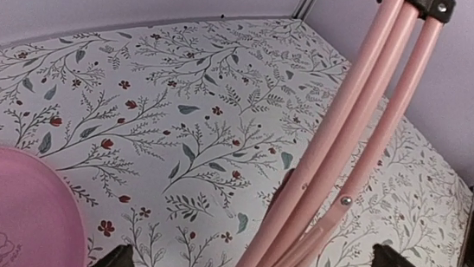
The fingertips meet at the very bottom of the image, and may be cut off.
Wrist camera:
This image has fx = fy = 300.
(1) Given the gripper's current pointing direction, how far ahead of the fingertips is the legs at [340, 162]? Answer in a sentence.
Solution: The legs at [340, 162] lie ahead of the gripper tips, along the gripper axis, by 0.086 meters.
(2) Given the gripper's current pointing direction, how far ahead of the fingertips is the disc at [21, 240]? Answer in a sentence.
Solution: The disc at [21, 240] lies ahead of the gripper tips, along the gripper axis, by 0.067 meters.
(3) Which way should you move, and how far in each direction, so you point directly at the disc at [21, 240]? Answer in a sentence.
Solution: You point straight at the disc at [21, 240] after moving 0.216 meters left and 0.104 meters down.
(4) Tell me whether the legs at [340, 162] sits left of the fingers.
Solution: No
